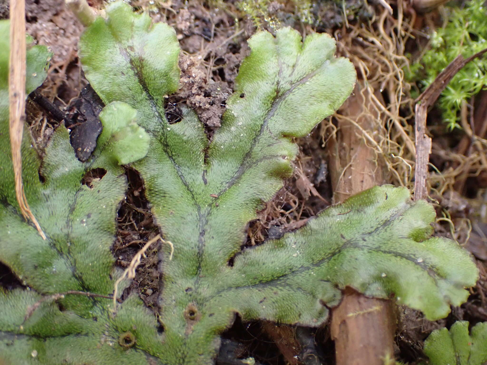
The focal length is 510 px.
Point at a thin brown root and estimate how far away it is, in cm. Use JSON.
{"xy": [136, 263], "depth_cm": 7.3}
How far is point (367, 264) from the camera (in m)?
0.08
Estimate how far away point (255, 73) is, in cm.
8.4
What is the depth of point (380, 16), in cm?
10.4
